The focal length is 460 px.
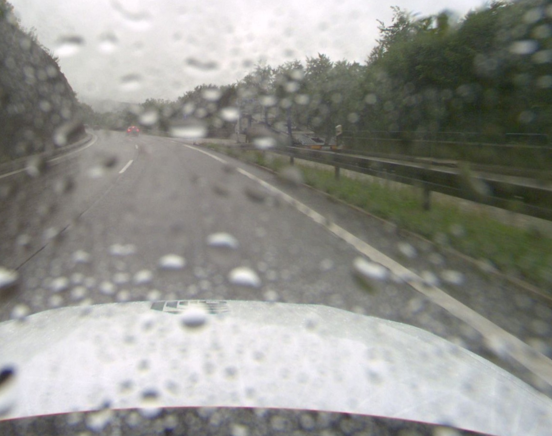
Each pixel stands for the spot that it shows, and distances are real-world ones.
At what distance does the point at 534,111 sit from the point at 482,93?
3306 millimetres

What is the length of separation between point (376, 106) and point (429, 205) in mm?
26342

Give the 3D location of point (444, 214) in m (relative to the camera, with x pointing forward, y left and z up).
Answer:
(7.03, -2.19, 0.12)

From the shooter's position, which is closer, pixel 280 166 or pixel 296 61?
pixel 280 166

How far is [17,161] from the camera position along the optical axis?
59.9 ft

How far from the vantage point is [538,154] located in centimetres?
1637

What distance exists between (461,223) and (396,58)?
28493 millimetres

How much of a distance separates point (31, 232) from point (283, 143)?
25.1 meters

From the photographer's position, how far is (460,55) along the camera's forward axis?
26695 millimetres

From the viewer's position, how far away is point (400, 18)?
47.2 metres

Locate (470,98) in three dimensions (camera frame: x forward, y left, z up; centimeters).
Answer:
(3082, -1168, 753)

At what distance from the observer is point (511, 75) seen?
2744 cm

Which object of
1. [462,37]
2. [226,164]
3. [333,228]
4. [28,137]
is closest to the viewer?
[333,228]

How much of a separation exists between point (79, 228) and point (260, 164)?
10.3 meters

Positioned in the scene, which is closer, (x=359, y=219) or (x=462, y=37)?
(x=359, y=219)

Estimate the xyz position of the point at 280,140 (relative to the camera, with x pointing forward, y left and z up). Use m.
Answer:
(30.96, -0.11, 5.11)

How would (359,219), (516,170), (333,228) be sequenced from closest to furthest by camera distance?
(333,228)
(359,219)
(516,170)

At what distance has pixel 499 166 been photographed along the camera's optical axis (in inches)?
702

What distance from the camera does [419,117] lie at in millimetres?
32903

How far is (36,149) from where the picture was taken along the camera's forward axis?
2360cm

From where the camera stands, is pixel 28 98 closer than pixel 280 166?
No

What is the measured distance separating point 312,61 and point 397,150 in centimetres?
4530

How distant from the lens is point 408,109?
31.9m
